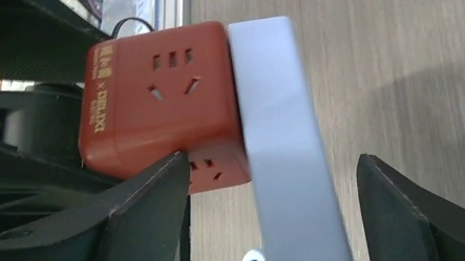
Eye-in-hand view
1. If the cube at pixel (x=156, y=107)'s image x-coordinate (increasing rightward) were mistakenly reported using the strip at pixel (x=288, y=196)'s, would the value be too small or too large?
Too large
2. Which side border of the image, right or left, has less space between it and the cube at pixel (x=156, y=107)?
Left
